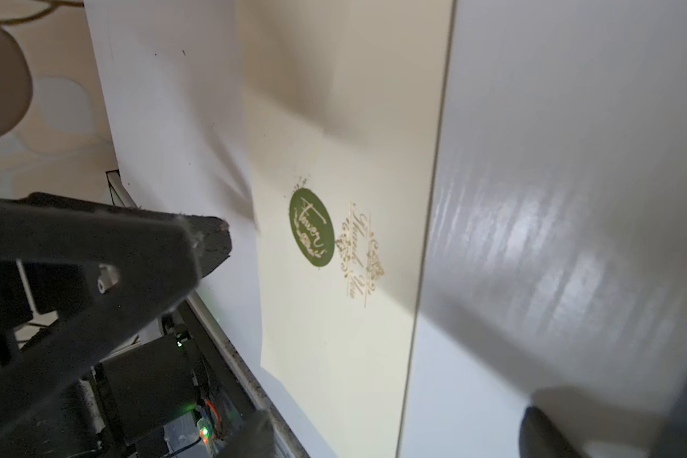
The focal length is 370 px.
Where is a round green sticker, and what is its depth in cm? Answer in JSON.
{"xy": [308, 217], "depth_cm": 15.1}
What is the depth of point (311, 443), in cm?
20.6
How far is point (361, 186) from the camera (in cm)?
12.3
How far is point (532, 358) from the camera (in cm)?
9.3
